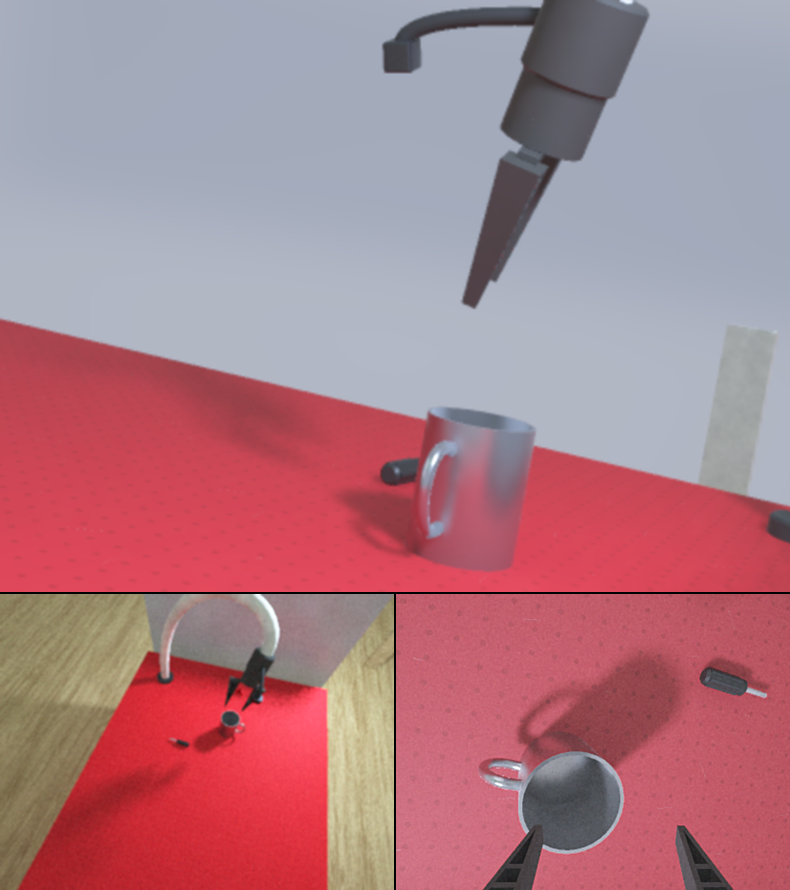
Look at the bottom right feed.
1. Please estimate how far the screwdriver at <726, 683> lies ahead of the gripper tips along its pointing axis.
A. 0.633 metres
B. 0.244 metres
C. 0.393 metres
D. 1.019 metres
B
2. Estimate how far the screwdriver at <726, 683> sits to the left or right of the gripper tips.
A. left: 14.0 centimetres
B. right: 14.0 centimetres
B
